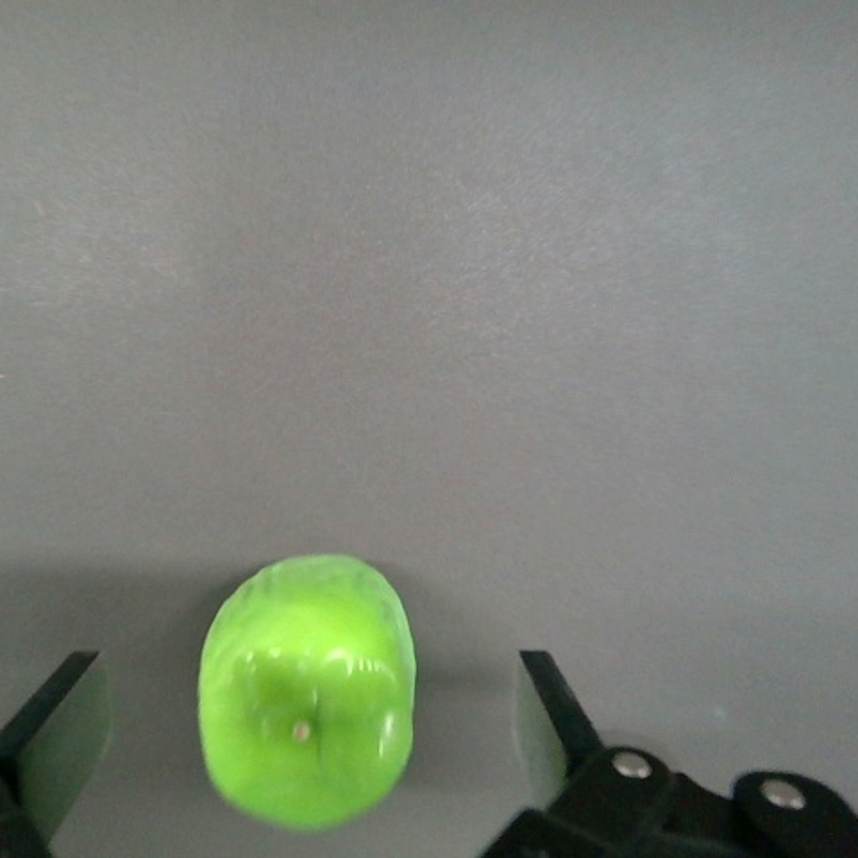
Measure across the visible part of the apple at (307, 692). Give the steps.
Actual span ≈ 5.7 cm
Endpoints: (199, 692), (413, 692)
Span in the image = 413 − 199 = 214 px
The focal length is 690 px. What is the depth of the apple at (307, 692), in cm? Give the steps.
Depth = focal length × actual span ÷ span in the image = 690 × 5.7 ÷ 214 = 18.4 cm
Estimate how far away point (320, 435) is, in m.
0.251
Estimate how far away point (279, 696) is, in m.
0.173
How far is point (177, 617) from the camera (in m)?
0.253
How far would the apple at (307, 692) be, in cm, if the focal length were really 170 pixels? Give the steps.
Depth = focal length × actual span ÷ span in the image = 170 × 5.7 ÷ 214 = 4.5 cm
